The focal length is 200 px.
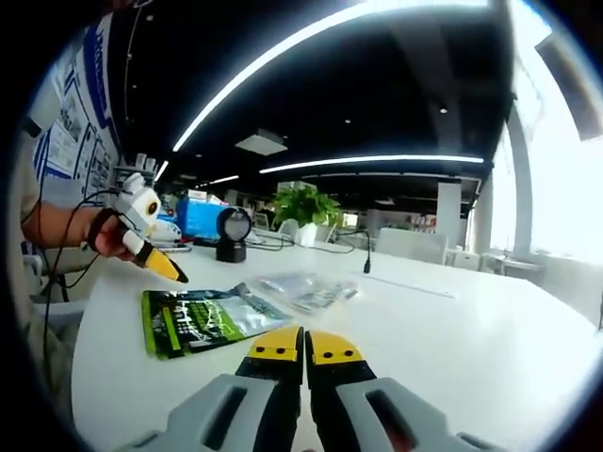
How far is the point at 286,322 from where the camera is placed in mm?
217

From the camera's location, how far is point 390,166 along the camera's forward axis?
14.675 feet

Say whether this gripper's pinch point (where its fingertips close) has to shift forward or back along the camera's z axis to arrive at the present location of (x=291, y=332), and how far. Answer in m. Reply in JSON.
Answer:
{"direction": "back", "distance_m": 0.031}

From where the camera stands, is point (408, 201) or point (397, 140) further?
point (408, 201)

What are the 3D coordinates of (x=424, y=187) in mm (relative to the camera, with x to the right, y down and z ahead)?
(3130, -1256, 4891)

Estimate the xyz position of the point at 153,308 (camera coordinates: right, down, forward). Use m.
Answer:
(-0.171, 0.081, 0.151)

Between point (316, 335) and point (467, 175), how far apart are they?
5398 millimetres

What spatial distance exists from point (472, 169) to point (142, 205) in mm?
5185

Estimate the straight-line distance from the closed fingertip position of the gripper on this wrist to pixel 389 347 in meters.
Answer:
0.112

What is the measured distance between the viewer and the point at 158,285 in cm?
22.6

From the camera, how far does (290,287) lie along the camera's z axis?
34.3 centimetres

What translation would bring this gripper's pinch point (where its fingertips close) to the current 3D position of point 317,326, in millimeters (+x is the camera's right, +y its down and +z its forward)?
(-6, 57, 93)

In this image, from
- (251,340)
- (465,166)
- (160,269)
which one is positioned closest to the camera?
(251,340)

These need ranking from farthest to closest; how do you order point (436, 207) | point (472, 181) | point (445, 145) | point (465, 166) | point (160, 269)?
point (436, 207) > point (472, 181) > point (465, 166) > point (445, 145) > point (160, 269)

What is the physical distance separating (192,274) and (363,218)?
5.441 meters

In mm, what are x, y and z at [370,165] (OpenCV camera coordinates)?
(1437, -1673, 4626)

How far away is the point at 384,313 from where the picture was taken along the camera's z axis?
0.902ft

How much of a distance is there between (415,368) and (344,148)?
14.287 ft

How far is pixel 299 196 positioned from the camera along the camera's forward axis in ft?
3.218

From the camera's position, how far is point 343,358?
74 mm

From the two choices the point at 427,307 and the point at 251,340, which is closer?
the point at 251,340

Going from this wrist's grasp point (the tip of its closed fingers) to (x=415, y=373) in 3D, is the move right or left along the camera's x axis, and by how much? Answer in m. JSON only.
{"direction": "right", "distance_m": 0.082}

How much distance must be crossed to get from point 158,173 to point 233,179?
2.650m

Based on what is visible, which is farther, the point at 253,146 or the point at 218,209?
the point at 253,146

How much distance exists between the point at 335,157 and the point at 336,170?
78.7 cm

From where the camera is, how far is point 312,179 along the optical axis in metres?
5.568

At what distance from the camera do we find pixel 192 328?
0.150m
